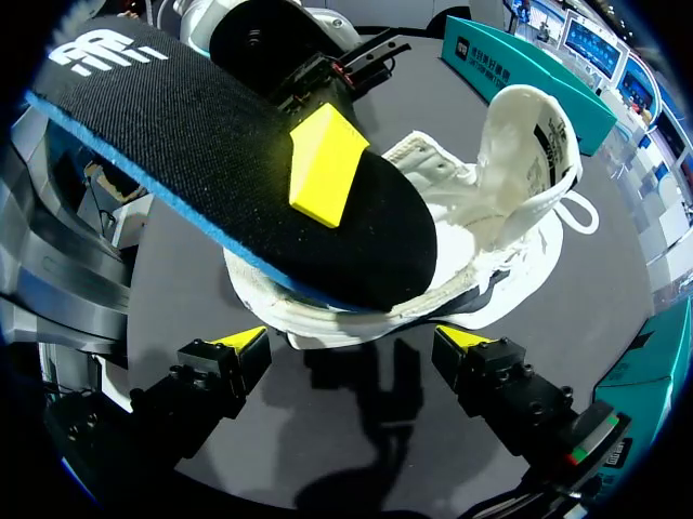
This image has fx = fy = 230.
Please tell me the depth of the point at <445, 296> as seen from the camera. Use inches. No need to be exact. 4
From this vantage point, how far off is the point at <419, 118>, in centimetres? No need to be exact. 30
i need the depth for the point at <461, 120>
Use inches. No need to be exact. 12
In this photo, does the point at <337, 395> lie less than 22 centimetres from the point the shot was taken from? yes
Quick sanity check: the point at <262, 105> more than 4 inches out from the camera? no
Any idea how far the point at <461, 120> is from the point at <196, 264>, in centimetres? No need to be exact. 42
